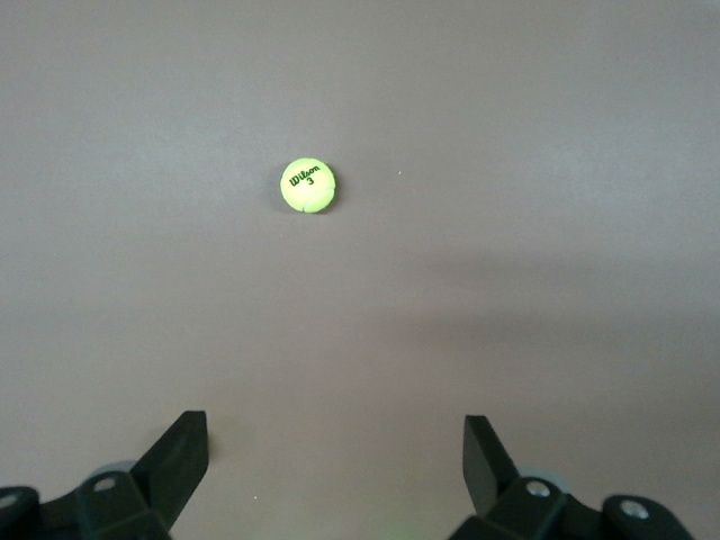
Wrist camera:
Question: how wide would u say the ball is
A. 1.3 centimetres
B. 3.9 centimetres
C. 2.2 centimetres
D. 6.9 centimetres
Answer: D

